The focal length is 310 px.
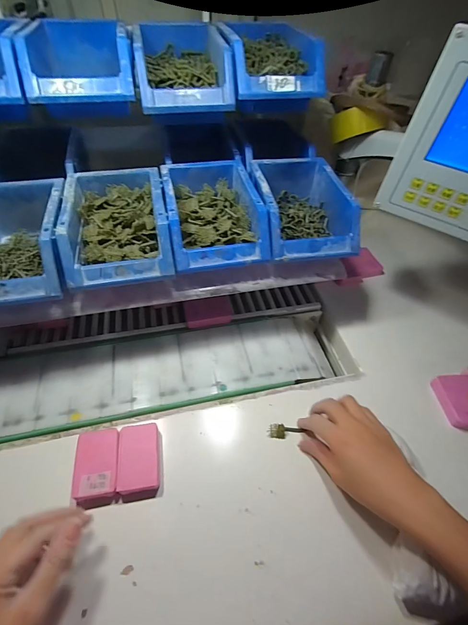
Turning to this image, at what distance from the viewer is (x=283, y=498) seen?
0.349m

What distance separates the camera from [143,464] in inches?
13.74

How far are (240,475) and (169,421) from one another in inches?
4.26

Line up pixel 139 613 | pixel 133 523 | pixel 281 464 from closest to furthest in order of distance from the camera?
pixel 139 613 → pixel 133 523 → pixel 281 464

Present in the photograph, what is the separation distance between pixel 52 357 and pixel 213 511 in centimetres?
30.4

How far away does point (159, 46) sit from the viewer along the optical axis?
475 mm

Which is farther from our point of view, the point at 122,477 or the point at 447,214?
the point at 447,214

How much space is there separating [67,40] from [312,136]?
0.465 m

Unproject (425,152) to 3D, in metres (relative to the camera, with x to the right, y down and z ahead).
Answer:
(0.225, -0.188, 0.363)

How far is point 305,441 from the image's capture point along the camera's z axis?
0.374 meters

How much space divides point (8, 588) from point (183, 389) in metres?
0.237

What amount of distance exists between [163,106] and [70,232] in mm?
204

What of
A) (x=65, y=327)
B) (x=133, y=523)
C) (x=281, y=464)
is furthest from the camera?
(x=65, y=327)

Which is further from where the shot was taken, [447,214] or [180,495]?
[447,214]

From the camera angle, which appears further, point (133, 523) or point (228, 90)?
point (228, 90)

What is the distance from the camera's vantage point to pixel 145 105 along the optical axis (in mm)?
390

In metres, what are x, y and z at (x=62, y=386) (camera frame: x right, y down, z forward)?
(-0.231, 0.099, 0.415)

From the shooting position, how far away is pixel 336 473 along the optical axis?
1.067 feet

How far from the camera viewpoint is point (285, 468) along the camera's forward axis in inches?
14.55

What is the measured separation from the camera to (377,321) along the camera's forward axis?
52.4cm

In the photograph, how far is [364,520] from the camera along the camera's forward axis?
1.098 feet

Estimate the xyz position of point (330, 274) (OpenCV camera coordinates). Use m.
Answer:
(0.138, -0.055, 0.441)

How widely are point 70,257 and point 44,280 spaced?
0.122 feet
